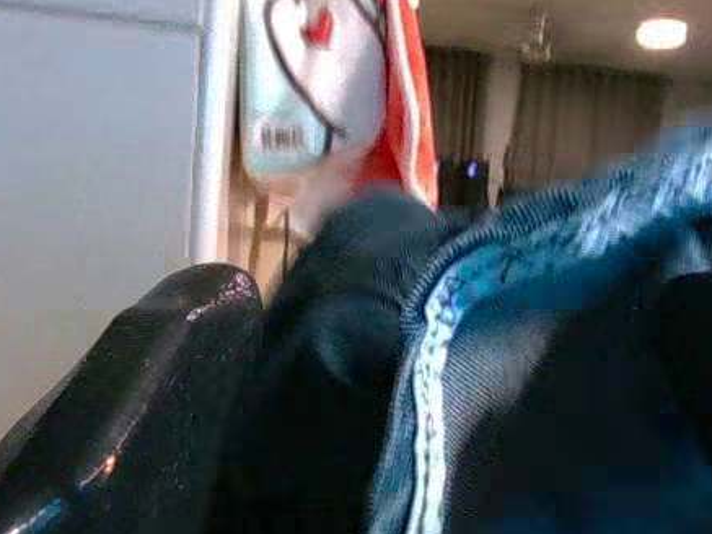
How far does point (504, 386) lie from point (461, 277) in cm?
1.9

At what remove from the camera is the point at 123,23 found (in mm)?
319

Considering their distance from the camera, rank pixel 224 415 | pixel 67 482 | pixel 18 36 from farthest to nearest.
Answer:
pixel 18 36, pixel 224 415, pixel 67 482

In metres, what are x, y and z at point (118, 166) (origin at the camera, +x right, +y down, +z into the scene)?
(-0.114, -0.049, 0.325)

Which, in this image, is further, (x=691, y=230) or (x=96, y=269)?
(x=96, y=269)

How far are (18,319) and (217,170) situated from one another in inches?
4.60

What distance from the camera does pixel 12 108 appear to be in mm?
313

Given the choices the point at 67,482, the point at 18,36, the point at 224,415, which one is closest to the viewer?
the point at 67,482

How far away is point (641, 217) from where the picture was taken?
3.72 inches

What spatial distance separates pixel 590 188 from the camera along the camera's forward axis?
0.311 ft

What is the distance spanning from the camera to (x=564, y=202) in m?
0.094

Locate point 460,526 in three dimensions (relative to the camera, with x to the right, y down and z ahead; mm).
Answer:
(15, 37, 94)

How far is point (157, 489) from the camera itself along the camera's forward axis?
0.070 metres

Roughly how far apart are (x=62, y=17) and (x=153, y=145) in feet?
0.235

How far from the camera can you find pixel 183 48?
326 mm

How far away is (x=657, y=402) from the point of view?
100 mm

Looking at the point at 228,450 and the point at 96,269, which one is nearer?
the point at 228,450

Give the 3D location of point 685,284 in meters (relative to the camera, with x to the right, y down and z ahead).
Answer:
(0.047, 0.002, 0.091)

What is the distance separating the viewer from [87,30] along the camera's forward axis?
1.036 feet

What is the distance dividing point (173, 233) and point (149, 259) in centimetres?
1.7

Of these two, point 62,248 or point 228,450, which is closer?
point 228,450

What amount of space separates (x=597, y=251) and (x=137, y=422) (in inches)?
2.59
